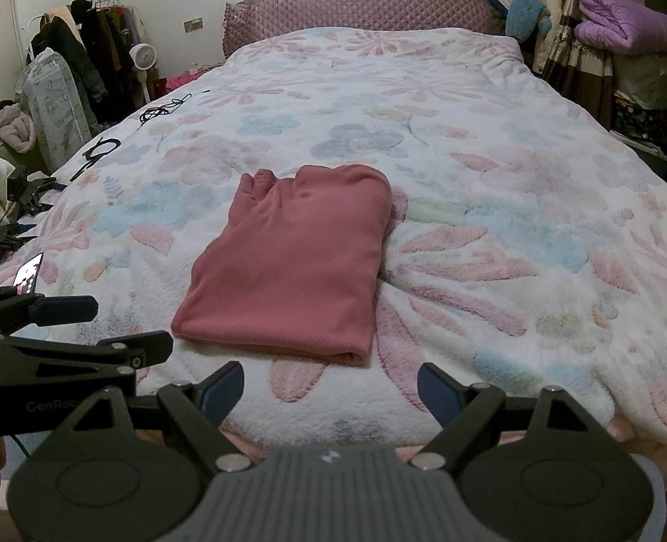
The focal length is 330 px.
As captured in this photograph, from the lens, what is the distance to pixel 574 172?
505mm

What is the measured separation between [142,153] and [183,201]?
0.370 meters

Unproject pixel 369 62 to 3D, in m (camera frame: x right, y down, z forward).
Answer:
(0.161, -0.940, 1.285)

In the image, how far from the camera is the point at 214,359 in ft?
0.873

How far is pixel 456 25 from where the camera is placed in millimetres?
1486

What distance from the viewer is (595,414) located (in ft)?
0.599

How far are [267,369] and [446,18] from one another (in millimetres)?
2151

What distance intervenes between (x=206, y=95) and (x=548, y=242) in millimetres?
1181

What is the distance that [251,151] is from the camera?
23.78 inches

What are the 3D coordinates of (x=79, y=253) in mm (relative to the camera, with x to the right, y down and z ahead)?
(-365, -31, 376)

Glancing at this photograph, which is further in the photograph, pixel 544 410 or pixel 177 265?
pixel 177 265

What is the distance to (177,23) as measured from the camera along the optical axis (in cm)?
191.1

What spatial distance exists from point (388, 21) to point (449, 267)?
1.960 meters

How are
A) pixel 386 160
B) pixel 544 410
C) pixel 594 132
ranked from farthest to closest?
pixel 594 132 → pixel 386 160 → pixel 544 410

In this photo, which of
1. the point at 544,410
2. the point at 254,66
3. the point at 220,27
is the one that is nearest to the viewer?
the point at 544,410

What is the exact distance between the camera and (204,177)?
1.684 ft

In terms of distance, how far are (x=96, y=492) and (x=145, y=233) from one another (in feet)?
1.350

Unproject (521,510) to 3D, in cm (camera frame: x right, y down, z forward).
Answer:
(3.1, 3.9, 3.8)

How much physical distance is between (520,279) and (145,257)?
420 mm

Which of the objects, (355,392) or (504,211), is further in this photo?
(504,211)

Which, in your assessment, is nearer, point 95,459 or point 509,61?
point 95,459

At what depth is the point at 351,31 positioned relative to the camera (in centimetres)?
153.8

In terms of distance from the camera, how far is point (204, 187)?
492 millimetres
